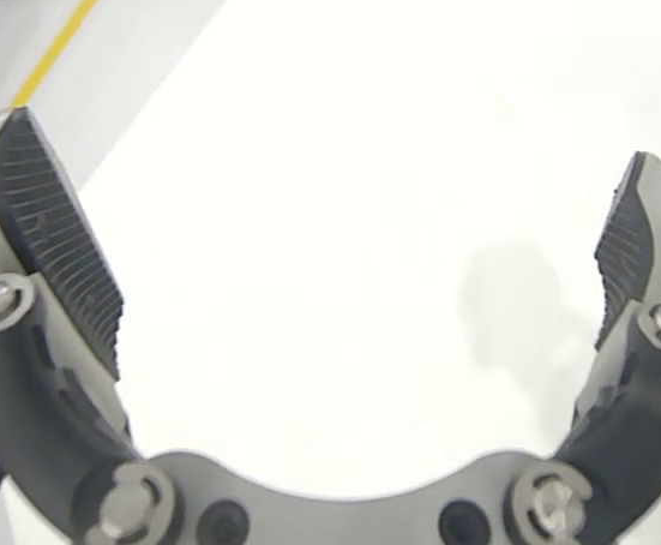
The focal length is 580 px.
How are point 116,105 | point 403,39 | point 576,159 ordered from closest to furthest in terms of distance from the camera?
1. point 576,159
2. point 403,39
3. point 116,105

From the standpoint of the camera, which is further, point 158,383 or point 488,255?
point 158,383

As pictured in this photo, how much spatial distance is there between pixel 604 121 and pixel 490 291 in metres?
0.088

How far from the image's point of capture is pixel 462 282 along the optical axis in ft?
0.877

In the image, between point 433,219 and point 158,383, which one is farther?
point 158,383

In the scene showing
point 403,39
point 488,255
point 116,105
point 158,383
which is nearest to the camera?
point 488,255

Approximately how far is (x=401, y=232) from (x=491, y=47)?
101mm

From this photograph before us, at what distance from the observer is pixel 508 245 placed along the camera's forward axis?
255mm

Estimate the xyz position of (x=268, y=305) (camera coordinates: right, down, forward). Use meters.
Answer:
(-0.034, 0.017, 0.334)

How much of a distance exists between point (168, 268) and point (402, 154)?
0.588 feet

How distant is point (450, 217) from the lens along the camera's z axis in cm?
27.1

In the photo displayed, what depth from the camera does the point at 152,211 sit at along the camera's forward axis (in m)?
0.395

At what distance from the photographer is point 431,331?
0.907 ft

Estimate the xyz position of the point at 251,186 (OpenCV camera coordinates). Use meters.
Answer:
(-0.048, -0.051, 0.345)

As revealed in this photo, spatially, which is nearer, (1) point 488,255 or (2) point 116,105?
(1) point 488,255

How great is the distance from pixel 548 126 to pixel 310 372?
0.171m

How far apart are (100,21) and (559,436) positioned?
203.5 cm

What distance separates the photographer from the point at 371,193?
296 millimetres

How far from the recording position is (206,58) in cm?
37.9

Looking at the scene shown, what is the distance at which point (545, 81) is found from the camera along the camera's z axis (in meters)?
0.244

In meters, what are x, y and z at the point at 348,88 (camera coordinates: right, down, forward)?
(0.010, -0.101, 0.308)

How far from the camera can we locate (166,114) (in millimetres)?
396

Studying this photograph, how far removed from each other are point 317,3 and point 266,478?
0.873 feet
